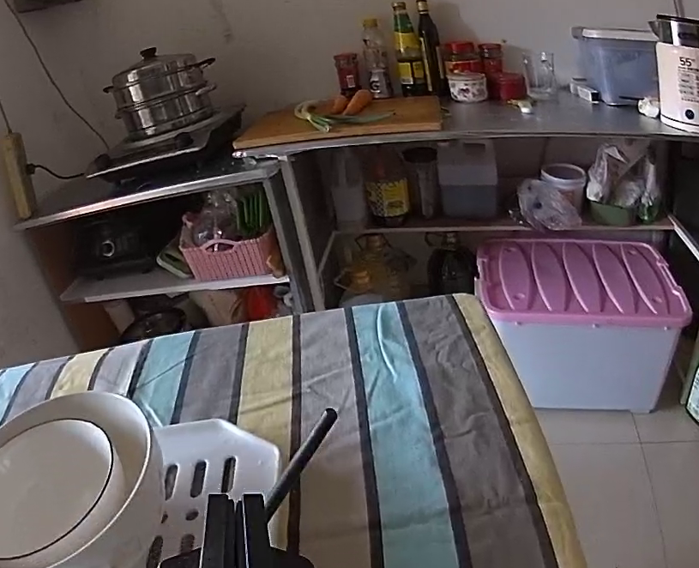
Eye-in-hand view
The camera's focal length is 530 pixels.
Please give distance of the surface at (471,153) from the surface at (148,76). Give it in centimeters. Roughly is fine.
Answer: It comes to 81 centimeters.
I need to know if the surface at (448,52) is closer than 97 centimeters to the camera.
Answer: No.
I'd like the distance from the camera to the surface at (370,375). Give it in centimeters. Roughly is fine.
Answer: 43 centimeters or so.
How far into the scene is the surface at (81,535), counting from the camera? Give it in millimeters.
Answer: About 229 millimeters from the camera.
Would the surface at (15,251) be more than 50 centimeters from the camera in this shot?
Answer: Yes.
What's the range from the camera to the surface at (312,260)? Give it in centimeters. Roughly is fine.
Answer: I'd say 123 centimeters.
